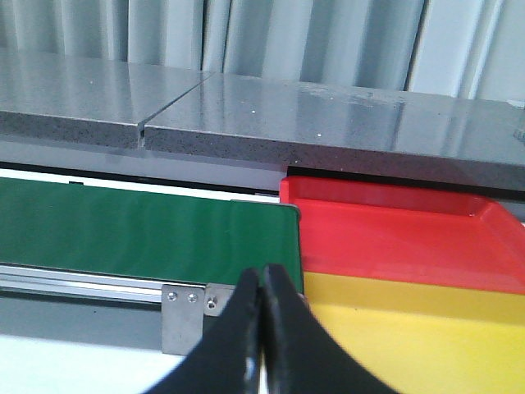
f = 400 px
### How much should the end effector move right or left, up or down, and forward or back to get to the yellow tray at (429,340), in cm?
right 14.9 cm, down 18.9 cm, forward 20.1 cm

